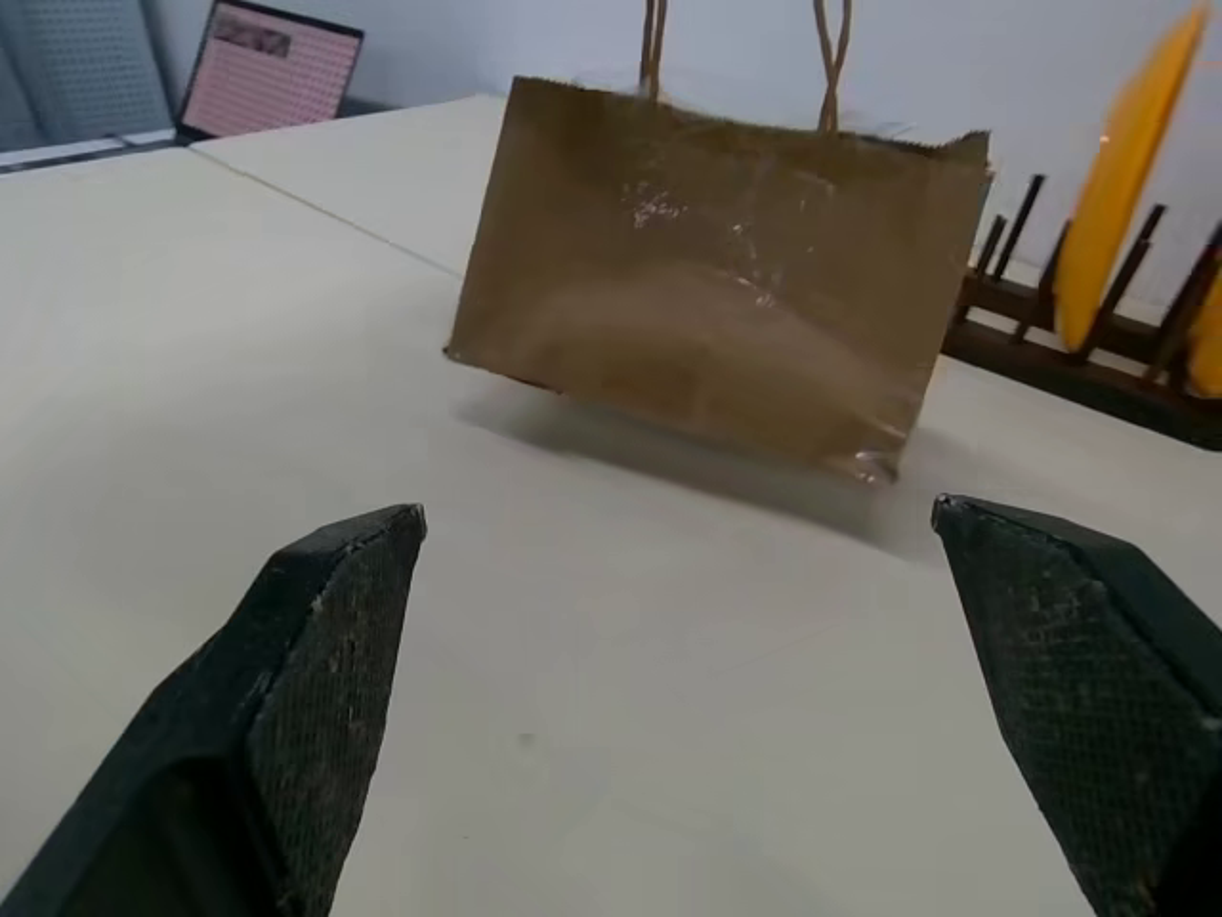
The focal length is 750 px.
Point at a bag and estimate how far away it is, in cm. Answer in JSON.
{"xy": [732, 281], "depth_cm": 29.2}
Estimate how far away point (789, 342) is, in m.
0.289
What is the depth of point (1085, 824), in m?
0.071
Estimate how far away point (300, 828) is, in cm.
6.5
